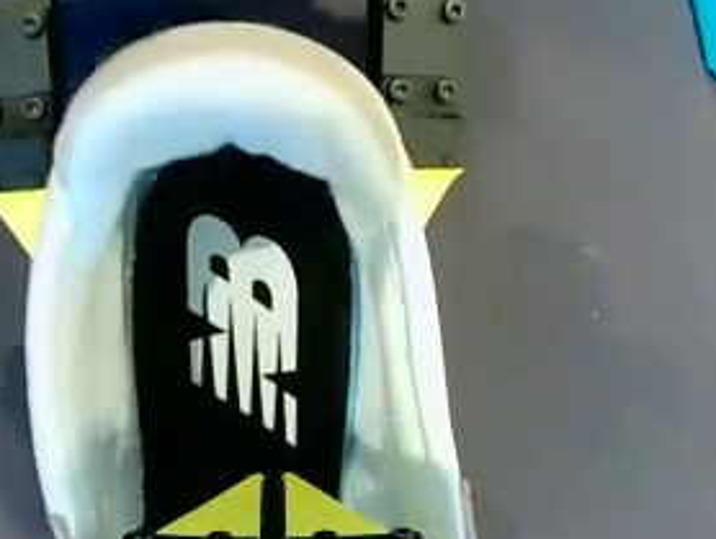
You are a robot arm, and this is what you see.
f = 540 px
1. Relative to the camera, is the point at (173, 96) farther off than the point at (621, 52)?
Nope.
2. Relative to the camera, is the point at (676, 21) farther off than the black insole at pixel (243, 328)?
Yep.
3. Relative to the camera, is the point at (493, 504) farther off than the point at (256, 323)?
Yep.
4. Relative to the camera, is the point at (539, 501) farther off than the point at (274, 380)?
Yep.
